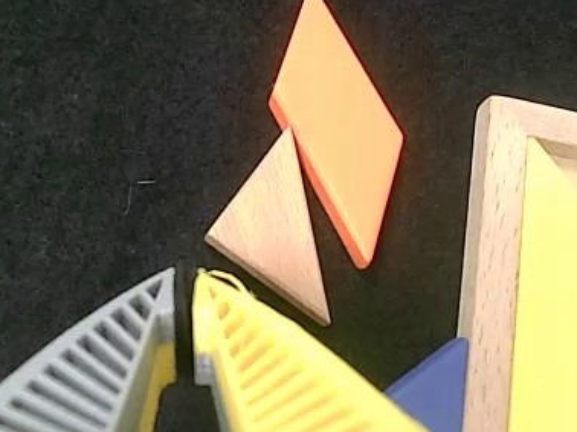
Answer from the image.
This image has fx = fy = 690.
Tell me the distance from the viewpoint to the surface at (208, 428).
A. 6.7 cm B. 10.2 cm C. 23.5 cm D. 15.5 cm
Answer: D. 15.5 cm
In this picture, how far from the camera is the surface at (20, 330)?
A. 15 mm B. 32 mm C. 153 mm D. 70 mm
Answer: C. 153 mm
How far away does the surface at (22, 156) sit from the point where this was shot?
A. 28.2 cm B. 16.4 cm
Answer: B. 16.4 cm
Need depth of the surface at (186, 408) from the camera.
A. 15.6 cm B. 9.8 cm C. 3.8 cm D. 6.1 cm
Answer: A. 15.6 cm
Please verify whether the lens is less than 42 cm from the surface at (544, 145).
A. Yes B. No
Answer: A. Yes
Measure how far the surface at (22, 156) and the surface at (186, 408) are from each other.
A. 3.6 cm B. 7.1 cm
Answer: B. 7.1 cm
